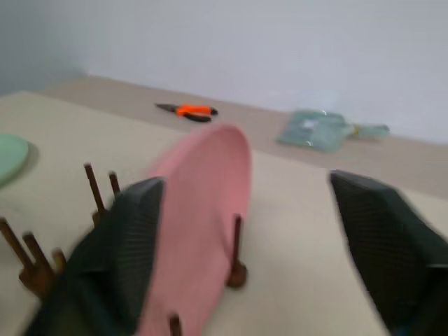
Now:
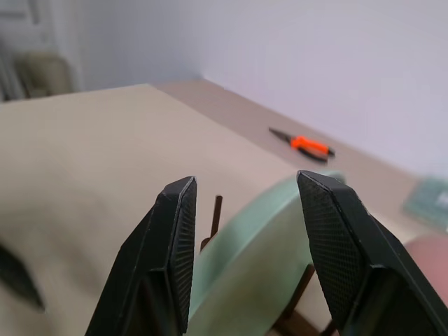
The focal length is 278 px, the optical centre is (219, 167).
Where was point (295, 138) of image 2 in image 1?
[179, 107]
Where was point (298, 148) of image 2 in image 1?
[184, 114]
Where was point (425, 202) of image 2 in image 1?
[293, 130]
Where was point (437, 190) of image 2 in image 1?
[302, 118]
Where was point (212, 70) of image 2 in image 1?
[91, 63]
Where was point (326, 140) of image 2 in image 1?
[207, 102]
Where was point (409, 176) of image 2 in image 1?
[282, 114]
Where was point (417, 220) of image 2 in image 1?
[288, 146]
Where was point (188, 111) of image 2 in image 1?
[72, 108]
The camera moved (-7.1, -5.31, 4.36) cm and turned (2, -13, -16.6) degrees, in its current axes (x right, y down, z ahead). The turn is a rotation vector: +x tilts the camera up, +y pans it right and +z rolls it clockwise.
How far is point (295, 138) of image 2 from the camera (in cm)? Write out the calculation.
In image 1: (179, 107)
Lens distortion: small
With the camera's turn undone = (179, 107) rotated by (-2, 13, 16.6) degrees = (259, 117)
Disparity in x = 259 − 295 = -36 px
Pixels from centre = 259 − 219 = 40 px
Depth = (focal length × move right − pixels from centre × move ahead) / disparity = (278 × (-7.1) − 40 × 4.36) / (-36) = (-1973.8 − 174.4) / (-36) = -2148.2 / (-36) = 59.7 cm
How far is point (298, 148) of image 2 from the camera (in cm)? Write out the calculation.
In image 1: (184, 114)
Lens distortion: small
With the camera's turn undone = (184, 114) rotated by (-2, 13, 16.6) degrees = (262, 125)
Disparity in x = 262 − 298 = -36 px
Pixels from centre = 262 − 219 = 43 px
Depth = (focal length × move right − pixels from centre × move ahead) / disparity = (278 × (-7.1) − 43 × 4.36) / (-36) = (-1973.8 − 187.48) / (-36) = -2161.28 / (-36) = 60.0 cm
